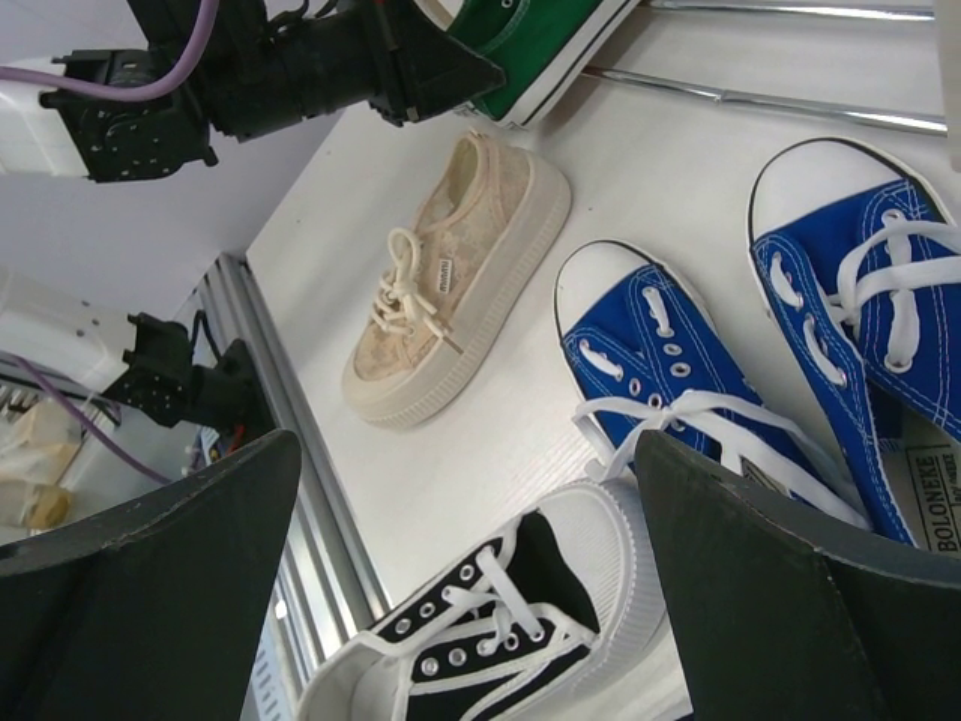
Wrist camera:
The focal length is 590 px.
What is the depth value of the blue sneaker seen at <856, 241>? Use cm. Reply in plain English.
Its depth is about 27.5 cm.
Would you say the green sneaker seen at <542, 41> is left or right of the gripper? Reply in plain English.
The green sneaker seen at <542, 41>? right.
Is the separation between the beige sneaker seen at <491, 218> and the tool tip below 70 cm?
yes
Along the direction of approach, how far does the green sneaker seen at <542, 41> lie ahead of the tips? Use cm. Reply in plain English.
Around 37.9 cm forward.
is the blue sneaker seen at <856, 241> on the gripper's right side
yes
